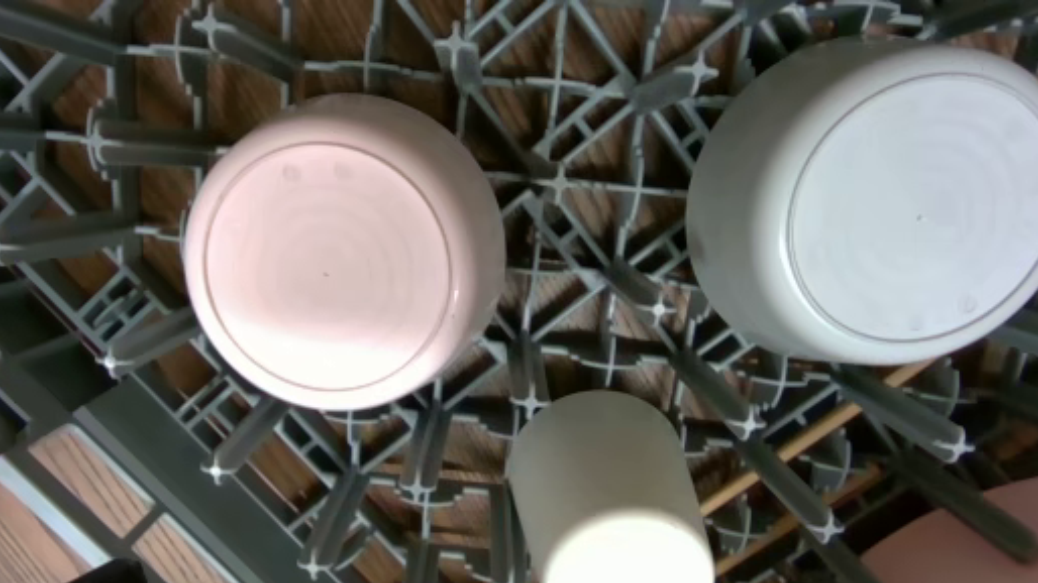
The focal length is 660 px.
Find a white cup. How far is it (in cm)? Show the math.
Position in the image: (608, 507)
Edge pixels: (530, 546), (696, 496)
Apparent span = sqrt((696 - 530)^2 + (546 - 496)^2) = 173 px
Real span: about 6.0 cm
Depth = focal length * real span / apparent span = 660 * 6.0 / 173 = 22.9 cm
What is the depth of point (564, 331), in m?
0.299
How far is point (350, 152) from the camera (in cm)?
19.8
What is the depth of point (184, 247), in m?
0.213
